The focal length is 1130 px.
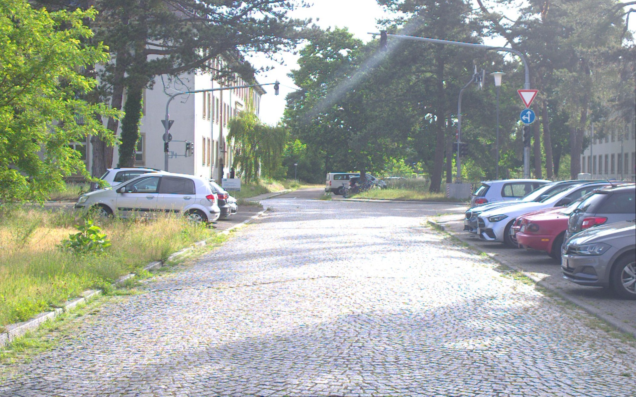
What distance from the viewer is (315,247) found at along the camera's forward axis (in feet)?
77.6

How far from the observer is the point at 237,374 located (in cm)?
861

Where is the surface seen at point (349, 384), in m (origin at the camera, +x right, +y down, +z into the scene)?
(0.24, 1.38, 8.29)

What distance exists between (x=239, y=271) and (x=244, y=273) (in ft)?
1.80

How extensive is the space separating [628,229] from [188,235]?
34.2 feet

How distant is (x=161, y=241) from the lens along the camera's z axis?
2171 centimetres

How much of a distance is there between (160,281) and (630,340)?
24.5ft

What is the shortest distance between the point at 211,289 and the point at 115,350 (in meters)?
5.22

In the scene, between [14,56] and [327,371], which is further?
[14,56]

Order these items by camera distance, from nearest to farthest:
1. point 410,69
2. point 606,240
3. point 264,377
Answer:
1. point 264,377
2. point 606,240
3. point 410,69

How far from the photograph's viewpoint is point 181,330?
1120 centimetres

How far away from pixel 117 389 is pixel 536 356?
12.2 feet

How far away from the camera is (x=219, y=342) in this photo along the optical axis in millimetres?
10395

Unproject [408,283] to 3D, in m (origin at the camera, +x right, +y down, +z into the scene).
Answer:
(1.30, 1.25, 16.02)

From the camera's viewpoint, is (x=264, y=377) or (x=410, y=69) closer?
(x=264, y=377)

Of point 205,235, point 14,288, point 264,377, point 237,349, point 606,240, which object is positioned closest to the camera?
point 264,377

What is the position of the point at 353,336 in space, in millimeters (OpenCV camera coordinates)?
(353, 1333, 10693)

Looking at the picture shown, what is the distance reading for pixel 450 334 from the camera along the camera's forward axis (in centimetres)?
1111

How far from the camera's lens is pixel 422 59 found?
72270 millimetres

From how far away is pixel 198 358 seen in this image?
9.50m

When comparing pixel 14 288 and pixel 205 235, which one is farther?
pixel 205 235

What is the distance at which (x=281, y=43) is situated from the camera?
5204 centimetres

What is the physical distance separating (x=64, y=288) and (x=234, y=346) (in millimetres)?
3773
